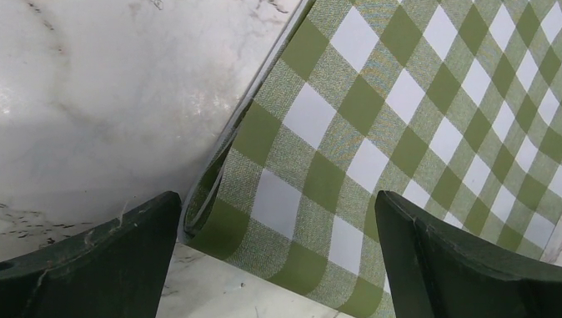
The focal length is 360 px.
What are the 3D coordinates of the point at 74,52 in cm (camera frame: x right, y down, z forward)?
(-7.2, -3.8, 12.9)

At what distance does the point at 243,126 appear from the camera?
0.513 ft

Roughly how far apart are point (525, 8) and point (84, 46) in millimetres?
292

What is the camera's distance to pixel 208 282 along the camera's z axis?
171mm

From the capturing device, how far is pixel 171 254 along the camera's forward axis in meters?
0.14

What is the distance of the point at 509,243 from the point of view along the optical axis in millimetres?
293

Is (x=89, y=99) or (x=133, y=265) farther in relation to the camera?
(x=89, y=99)

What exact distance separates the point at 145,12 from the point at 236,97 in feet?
0.16

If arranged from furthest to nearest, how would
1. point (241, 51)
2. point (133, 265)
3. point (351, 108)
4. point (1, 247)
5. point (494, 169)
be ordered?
point (494, 169) → point (351, 108) → point (241, 51) → point (1, 247) → point (133, 265)

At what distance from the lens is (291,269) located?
161 millimetres

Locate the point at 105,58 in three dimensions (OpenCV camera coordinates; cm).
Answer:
(-6.4, -3.7, 13.4)

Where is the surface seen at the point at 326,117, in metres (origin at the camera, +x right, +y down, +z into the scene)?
(0.023, -0.021, 0.183)

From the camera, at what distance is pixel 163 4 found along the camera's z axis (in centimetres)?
14.0

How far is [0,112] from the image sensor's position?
4.80 inches

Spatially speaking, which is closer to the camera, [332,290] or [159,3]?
[159,3]

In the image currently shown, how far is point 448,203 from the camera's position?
0.815 feet

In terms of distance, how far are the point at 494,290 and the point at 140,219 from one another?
95mm

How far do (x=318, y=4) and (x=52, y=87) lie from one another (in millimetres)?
117

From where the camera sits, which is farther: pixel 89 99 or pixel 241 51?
pixel 241 51

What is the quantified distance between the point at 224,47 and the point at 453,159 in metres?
0.17

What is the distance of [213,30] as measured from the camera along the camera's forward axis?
15.1 centimetres

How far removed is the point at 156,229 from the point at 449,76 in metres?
0.20

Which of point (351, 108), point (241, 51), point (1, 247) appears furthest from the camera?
point (351, 108)
